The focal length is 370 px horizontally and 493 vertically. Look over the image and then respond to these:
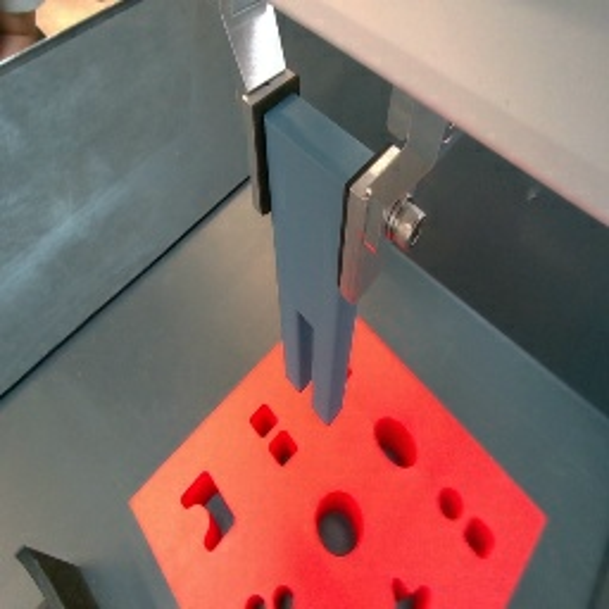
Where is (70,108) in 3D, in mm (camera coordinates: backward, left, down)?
(-419, 259, -168)

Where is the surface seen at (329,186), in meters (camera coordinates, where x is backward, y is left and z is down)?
(-0.121, -0.010, -0.029)

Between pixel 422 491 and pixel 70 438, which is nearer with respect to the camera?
pixel 422 491

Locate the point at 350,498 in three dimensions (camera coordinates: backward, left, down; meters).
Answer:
(-0.292, -0.042, 0.115)

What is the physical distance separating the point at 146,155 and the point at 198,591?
0.369 meters

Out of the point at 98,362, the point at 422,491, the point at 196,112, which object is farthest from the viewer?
the point at 196,112

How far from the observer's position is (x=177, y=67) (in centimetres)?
47.6

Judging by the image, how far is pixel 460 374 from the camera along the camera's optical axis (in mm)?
389

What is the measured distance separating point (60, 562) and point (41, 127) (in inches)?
13.21

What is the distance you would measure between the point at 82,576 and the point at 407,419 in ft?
0.961

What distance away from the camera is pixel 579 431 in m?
0.360

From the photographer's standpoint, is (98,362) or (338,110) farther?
(338,110)

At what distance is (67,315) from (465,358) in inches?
17.19

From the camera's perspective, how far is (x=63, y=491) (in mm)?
342

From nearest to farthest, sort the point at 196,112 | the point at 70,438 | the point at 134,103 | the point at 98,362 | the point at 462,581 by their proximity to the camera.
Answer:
the point at 462,581
the point at 70,438
the point at 98,362
the point at 134,103
the point at 196,112

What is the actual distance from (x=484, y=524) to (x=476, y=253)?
0.208m

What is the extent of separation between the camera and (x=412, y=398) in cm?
32.4

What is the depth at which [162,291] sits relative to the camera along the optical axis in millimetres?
440

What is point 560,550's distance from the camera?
31.5 centimetres

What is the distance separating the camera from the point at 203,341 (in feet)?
1.347

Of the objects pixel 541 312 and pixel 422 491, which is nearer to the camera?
pixel 422 491

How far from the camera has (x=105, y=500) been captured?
33.8cm

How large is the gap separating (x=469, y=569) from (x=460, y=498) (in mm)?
38
